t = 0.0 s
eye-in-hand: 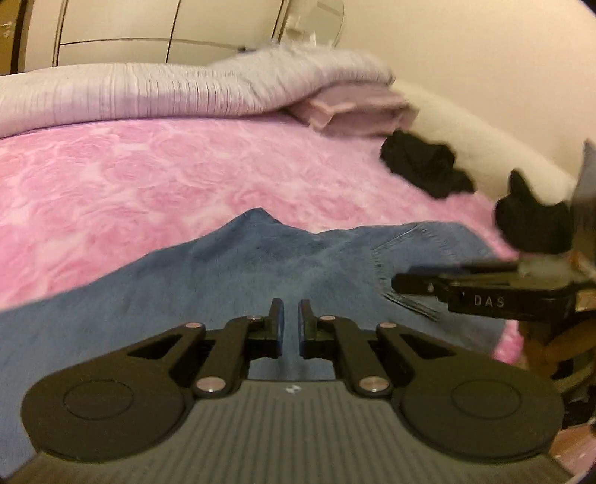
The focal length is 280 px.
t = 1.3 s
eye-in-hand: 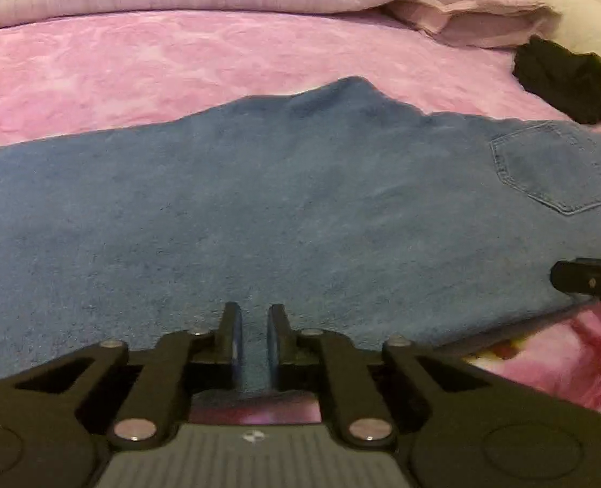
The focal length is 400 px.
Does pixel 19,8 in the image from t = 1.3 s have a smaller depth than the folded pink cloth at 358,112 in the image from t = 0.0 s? yep
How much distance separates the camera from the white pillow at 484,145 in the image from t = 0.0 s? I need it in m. about 0.821 m
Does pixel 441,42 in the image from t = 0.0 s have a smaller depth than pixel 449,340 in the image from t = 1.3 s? nope
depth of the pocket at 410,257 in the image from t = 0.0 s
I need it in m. about 0.298 m
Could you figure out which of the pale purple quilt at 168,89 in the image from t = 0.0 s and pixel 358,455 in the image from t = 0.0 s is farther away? the pale purple quilt at 168,89 in the image from t = 0.0 s
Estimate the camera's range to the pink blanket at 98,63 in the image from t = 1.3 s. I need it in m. about 0.421 m
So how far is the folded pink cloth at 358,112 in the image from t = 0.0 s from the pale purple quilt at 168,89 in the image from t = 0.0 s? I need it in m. about 0.641 m
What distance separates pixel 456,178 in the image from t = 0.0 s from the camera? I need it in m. about 0.707 m
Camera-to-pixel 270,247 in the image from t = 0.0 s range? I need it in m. about 0.267 m
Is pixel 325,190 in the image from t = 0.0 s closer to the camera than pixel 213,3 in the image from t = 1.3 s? yep
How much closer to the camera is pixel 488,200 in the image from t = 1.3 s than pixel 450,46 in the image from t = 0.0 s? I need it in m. 0.675 m
